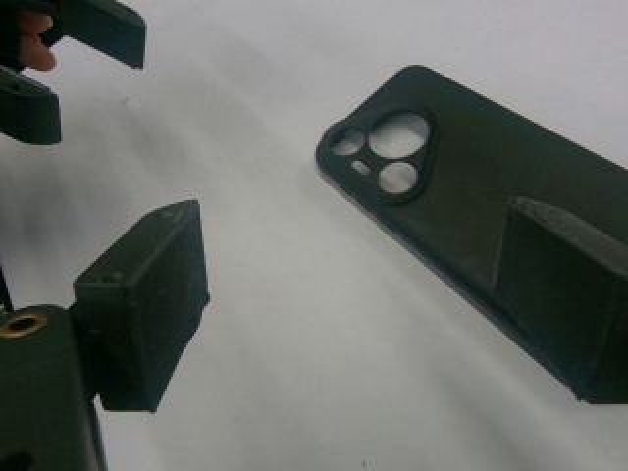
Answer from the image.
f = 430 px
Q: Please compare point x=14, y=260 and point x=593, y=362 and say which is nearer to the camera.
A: Point x=593, y=362.
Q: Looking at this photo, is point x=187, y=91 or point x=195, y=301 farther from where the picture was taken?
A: Point x=187, y=91.
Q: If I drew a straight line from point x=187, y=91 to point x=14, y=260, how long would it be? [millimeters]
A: 159 millimetres.
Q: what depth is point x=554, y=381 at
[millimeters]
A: 146 millimetres.
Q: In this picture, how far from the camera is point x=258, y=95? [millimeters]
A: 270 millimetres.
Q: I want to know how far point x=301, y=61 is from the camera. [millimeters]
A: 271 millimetres.
